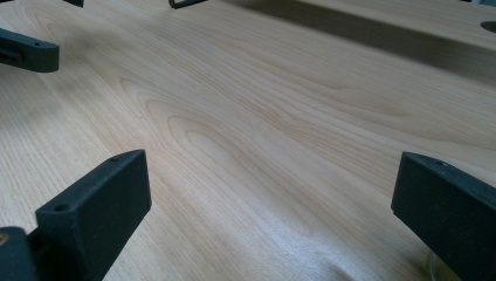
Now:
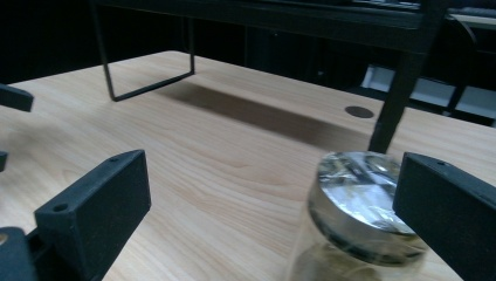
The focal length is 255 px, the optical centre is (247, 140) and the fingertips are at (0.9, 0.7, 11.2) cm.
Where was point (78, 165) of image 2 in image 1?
[136, 74]
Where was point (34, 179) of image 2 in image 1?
[90, 86]
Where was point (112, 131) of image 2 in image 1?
[174, 40]
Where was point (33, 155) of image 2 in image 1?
[89, 60]
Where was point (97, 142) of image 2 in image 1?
[157, 50]
